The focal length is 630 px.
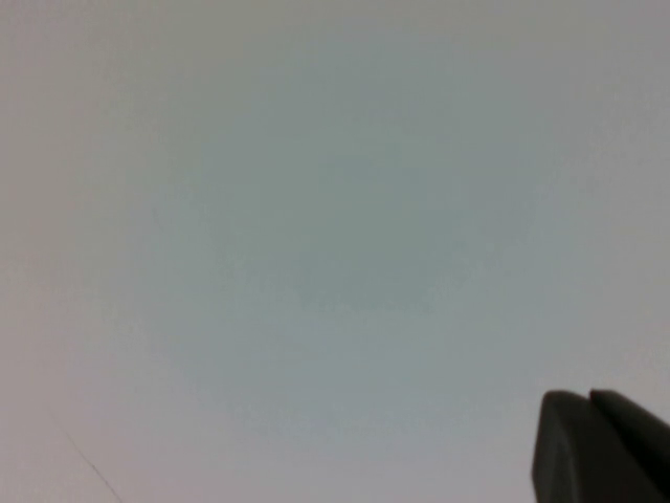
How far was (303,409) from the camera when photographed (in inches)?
18.06

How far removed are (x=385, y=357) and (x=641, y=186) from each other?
194mm

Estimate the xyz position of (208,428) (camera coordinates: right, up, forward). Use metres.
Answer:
(-0.093, -0.122, 0.479)

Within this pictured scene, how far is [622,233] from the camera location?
15.55 inches

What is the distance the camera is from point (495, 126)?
39.9 centimetres

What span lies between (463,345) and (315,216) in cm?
13.1

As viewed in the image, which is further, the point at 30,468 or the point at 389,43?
the point at 30,468

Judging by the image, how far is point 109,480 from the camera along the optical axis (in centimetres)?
50.7

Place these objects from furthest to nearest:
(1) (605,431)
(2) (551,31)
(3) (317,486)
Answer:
(3) (317,486), (2) (551,31), (1) (605,431)

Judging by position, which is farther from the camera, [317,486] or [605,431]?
[317,486]

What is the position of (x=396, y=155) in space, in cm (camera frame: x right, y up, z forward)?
(4.0, 7.1, 40.8)

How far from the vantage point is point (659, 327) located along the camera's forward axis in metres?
0.40

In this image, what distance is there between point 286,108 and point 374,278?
0.13m

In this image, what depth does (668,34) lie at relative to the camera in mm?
377

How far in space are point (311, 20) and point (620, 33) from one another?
7.35 inches

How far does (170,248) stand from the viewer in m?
0.45

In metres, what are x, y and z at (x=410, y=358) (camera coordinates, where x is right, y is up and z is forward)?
(0.053, -0.064, 0.434)

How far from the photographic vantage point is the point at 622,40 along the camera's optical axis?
0.38 m

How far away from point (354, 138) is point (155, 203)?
146mm

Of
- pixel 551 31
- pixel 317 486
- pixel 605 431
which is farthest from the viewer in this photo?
pixel 317 486

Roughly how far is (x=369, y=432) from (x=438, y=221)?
15.8 centimetres

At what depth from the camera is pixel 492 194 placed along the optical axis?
404 mm
